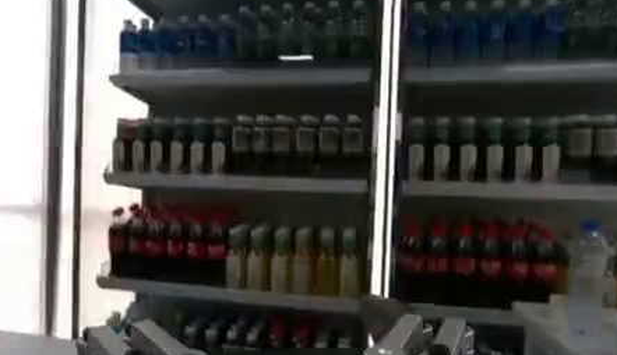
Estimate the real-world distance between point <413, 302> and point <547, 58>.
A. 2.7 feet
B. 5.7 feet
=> A
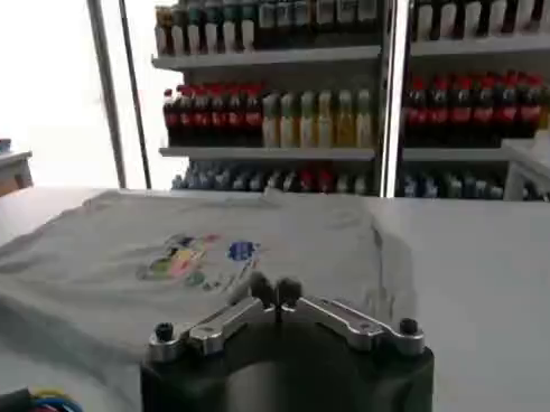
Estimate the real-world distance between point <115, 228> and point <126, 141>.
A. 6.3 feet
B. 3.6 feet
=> A
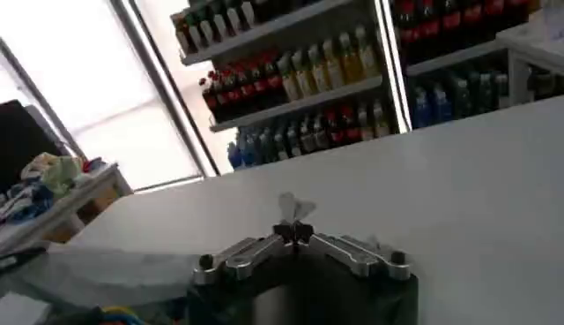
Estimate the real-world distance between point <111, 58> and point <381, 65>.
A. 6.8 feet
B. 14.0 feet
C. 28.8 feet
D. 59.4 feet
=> A
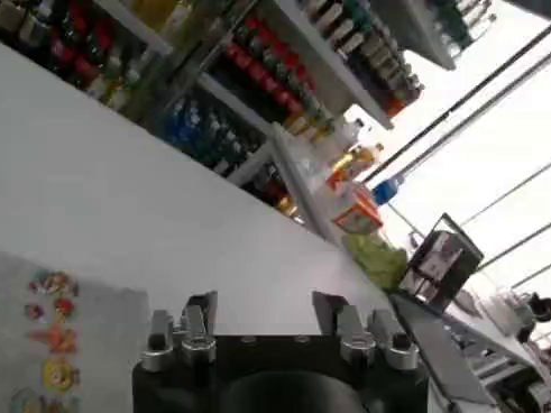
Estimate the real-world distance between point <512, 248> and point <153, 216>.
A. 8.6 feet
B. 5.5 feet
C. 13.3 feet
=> C
